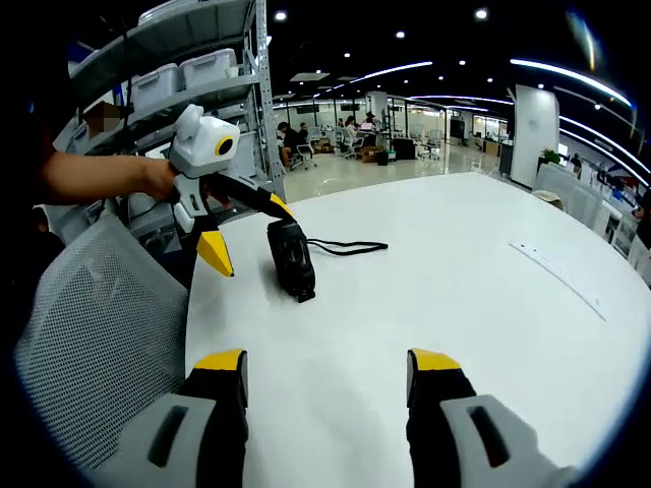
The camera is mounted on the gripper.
<question>What's the front-to-back distance from the surface at x=415, y=377 to the surface at x=363, y=90, relative to the camera?</question>
<answer>16.9 ft</answer>
<question>quick q: the tape measure at x=290, y=259 under 0.55 ft from the cam? Return a boolean.</question>
<answer>false</answer>
<question>For this image, determine the depth of the surface at x=316, y=181.</question>
<answer>12.1 ft</answer>
<question>Give an estimate of the distance between the tape measure at x=290, y=259 and the surface at x=357, y=102.</question>
<answer>22.9 ft</answer>
